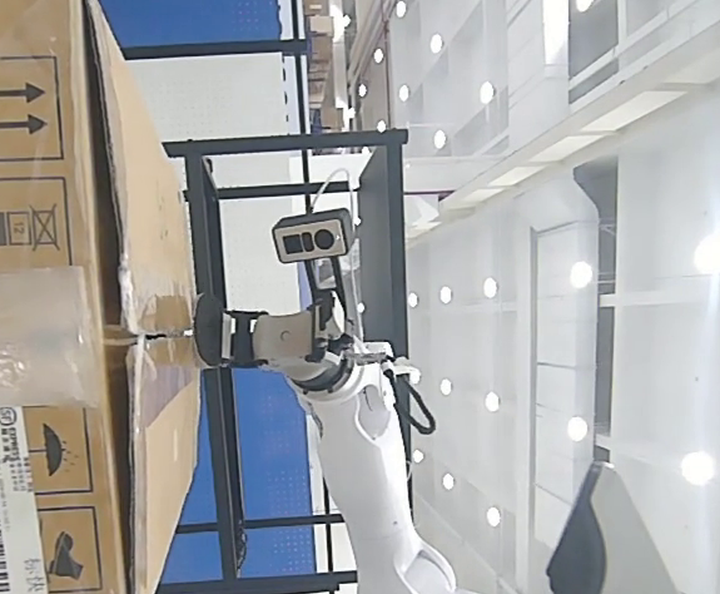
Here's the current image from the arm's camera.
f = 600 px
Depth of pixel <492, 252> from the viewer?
651.7 cm
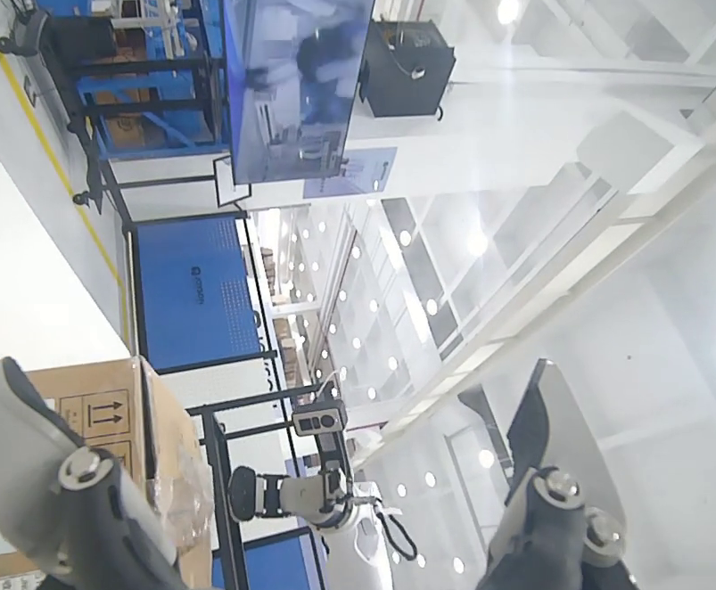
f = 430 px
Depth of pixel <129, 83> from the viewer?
285.3 cm
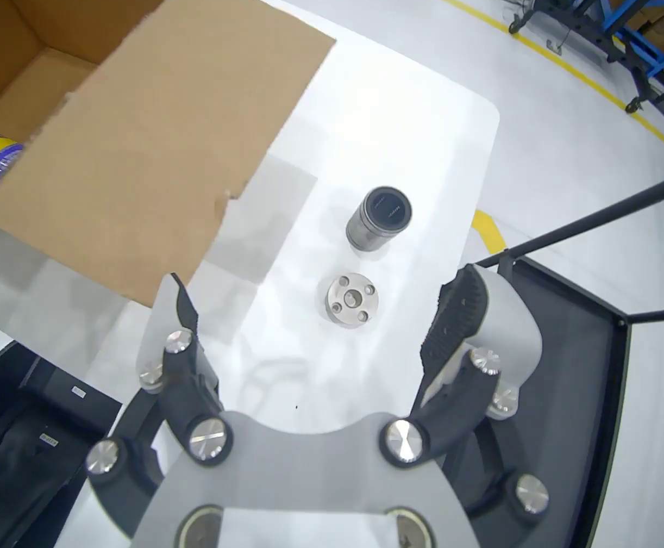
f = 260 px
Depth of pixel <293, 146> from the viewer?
32.8 cm
